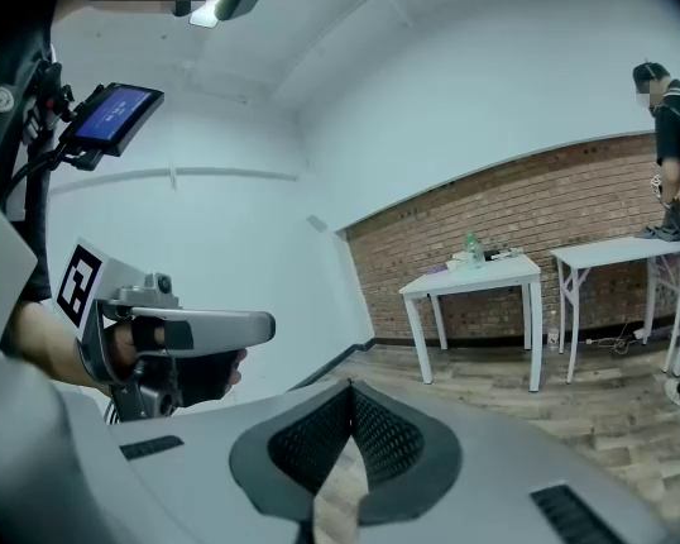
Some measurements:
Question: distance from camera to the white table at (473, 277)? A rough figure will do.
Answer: 0.9 meters

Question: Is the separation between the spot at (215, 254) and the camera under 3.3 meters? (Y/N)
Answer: Y

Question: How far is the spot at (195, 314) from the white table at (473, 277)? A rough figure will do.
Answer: 1.2 meters

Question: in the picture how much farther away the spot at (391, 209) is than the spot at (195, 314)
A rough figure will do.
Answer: 1.6 meters

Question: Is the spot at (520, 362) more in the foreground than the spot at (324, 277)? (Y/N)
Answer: Y

